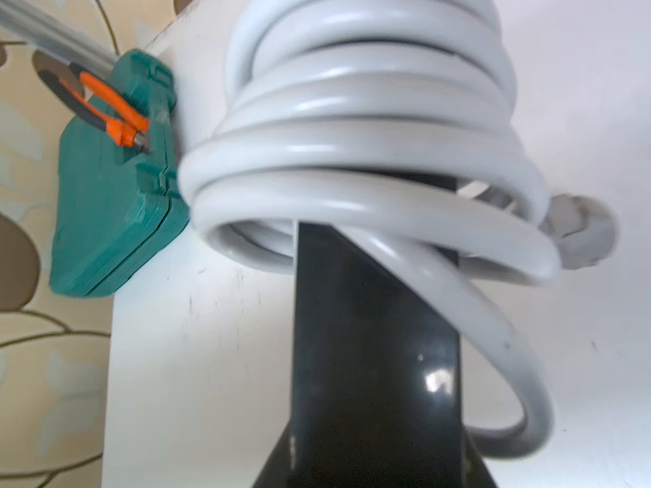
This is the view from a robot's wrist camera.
Question: distance camera the coils @ (366, 120)
Round it.
Answer: 6 cm.

Question: Please tell me the depth of pixel (291, 455) as seen from the camera. Round it.
Answer: 7 cm.

Question: Any idea how far the coils @ (366, 120) is from pixel (390, 366)? Round it.
Answer: 4 cm.

